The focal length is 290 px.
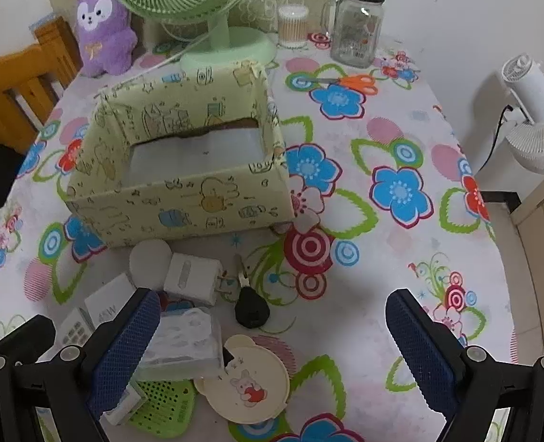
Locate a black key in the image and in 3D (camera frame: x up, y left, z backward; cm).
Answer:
(251, 309), at (-8.1, 1.9, -26.0)

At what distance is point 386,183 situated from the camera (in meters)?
0.326

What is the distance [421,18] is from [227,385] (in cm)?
71.7

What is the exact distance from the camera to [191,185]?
217 mm

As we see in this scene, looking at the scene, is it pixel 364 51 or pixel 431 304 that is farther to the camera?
pixel 364 51

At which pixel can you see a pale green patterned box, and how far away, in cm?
(180, 199), 22.8 cm

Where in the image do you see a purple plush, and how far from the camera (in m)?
(103, 28), 0.384 m

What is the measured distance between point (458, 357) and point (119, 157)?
360mm

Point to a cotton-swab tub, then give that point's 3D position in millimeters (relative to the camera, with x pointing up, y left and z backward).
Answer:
[292,26], at (342, -37, -436)

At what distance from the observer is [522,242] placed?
3.378 ft

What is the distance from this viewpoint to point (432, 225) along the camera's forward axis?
298 millimetres

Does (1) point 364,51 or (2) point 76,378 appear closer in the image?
(2) point 76,378

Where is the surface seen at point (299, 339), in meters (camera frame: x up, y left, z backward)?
(-0.108, -0.024, -0.251)

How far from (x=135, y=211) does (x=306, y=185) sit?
0.608 feet

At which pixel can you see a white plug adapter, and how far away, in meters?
(192, 278), 0.256 meters

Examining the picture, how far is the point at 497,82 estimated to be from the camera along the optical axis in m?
0.560

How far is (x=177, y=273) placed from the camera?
10.16 inches

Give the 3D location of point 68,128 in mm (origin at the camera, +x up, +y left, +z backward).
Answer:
(158, 356, -403)

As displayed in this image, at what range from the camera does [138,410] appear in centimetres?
20.9

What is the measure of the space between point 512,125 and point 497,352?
22.29 inches

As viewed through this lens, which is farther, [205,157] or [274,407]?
[205,157]

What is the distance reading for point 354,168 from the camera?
33.7 cm

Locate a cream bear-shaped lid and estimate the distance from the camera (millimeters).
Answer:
(249, 385), 224 millimeters
